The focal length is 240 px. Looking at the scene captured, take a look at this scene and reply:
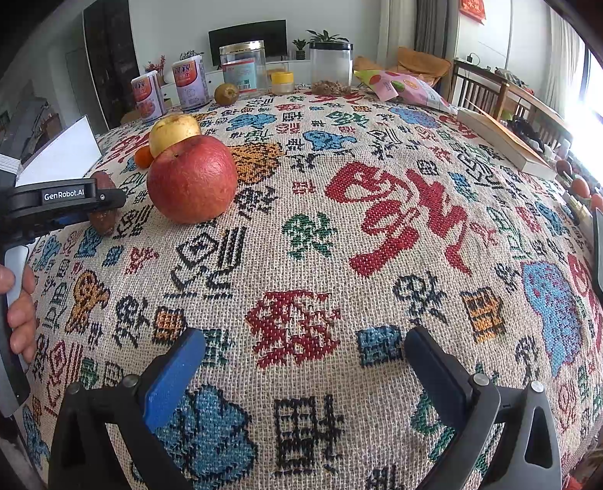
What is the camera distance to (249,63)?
350 millimetres

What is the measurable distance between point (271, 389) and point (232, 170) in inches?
5.24

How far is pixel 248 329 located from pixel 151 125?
0.489 m

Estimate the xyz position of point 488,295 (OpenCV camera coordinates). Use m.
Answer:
(0.122, 0.031, 0.116)

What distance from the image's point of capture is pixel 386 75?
1.192 feet

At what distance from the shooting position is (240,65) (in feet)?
1.140

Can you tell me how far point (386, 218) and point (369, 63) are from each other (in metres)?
2.108

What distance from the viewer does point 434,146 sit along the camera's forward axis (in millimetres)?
250

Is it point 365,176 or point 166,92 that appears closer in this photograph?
point 365,176

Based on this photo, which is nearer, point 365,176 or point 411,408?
point 411,408

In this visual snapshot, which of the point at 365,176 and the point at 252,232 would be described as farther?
the point at 365,176

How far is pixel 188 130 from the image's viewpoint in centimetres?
21.1

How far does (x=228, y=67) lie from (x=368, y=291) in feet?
1.556

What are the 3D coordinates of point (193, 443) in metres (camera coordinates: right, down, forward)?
(-0.050, 0.090, 0.072)

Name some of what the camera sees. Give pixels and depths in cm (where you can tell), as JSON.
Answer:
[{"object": "red apple", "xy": [192, 179], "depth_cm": 12.8}, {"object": "book", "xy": [503, 142]}, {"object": "sweet potato", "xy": [103, 223], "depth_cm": 15.6}, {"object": "snack bag", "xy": [403, 89], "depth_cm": 35.1}]

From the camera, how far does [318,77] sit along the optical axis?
388mm

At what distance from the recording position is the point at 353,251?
0.470 feet

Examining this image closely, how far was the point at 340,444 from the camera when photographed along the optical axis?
7.3 cm
